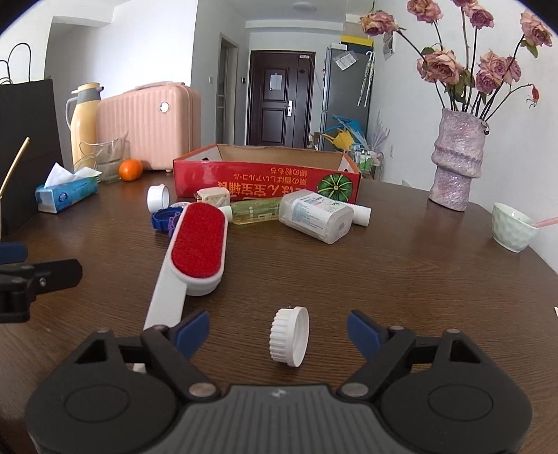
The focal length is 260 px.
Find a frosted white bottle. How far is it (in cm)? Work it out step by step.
Position in the image: (310, 213)
Edge pixels: (281, 199), (349, 229)
Apparent size = sqrt((349 - 281)^2 + (229 - 199)^2) = 74 px
Actual size ≈ 10.0 cm
Depth = focal length * actual size / apparent size = 260 * 10.0 / 74 = 35.1 cm
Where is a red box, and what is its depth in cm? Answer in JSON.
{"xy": [253, 172], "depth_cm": 41.5}
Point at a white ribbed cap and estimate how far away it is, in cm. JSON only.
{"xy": [291, 323], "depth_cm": 15.8}
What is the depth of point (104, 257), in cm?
27.0
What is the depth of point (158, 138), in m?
0.57
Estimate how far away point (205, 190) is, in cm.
36.9
